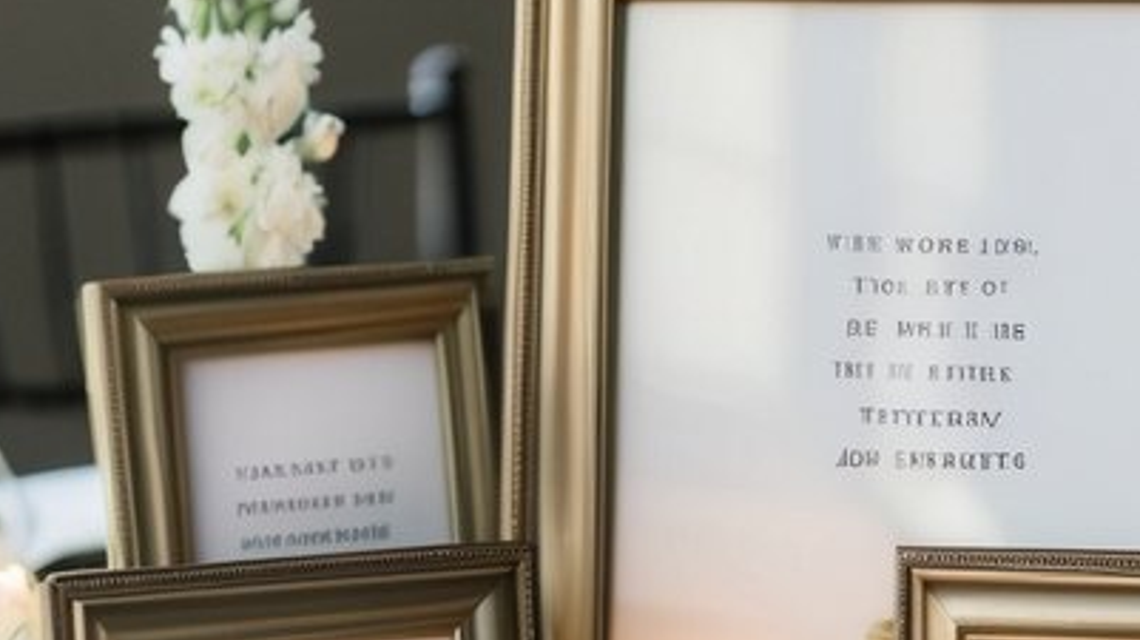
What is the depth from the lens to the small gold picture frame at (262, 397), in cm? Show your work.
Edges: (89, 415), (491, 415)
Actual size across the line of sight ≈ 13.4 cm
Apparent size = 491 − 89 = 402 px
Focal length ≈ 3880 px
Distance = focal length × actual size / apparent size = 3880 × 13.4 / 402 = 129.3 cm
